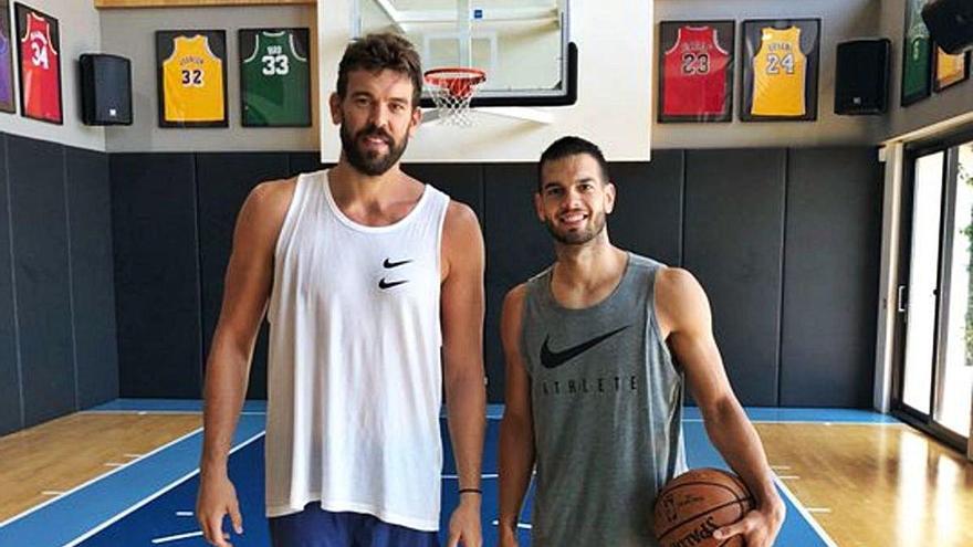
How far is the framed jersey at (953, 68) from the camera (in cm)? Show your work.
Edge pixels: (940, 49), (940, 91)
True size ≈ 28.9 cm
Size in pixels = 91 − 49 = 42 px
Focal length ≈ 720 px
Depth = focal length × true size / size in pixels = 720 × 28.9 / 42 = 495.4 cm
